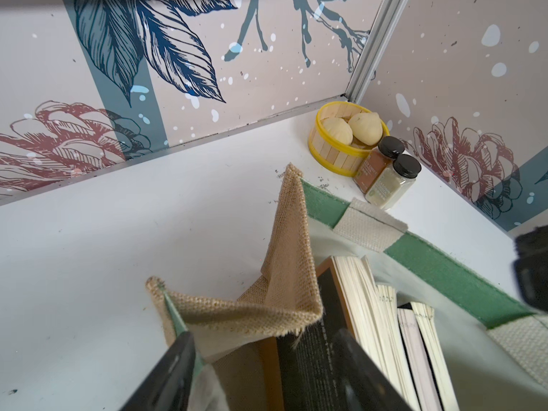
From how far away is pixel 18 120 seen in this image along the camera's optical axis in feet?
1.097

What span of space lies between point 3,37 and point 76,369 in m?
0.381

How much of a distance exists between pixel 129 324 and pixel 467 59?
762mm

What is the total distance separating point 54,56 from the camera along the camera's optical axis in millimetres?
316

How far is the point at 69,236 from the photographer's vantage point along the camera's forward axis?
1.141 feet

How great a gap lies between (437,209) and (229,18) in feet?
1.761

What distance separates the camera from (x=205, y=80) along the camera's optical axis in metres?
0.471

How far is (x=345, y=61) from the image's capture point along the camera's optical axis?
667 mm

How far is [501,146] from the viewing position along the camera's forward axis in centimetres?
53.6

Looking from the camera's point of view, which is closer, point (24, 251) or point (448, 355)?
point (448, 355)

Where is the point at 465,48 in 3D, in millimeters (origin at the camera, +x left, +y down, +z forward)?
(-398, -308, 520)

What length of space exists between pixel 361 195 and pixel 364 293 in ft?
1.231

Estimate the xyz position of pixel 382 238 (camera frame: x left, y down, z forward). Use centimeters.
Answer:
(-7.5, 2.1, 17.4)

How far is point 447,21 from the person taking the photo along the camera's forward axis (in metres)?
0.529

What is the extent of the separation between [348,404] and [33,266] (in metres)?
0.424

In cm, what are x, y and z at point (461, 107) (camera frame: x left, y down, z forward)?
(-42.2, -20.8, 56.7)

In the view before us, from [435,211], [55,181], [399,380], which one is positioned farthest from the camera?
[435,211]

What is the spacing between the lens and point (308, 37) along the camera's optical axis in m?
0.549

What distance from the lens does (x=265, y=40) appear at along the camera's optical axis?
491 millimetres

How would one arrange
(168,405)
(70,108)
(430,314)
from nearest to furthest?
1. (168,405)
2. (430,314)
3. (70,108)

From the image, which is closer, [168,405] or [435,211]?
[168,405]

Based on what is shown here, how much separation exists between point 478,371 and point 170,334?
20.9cm

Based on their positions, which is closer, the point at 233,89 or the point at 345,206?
the point at 345,206
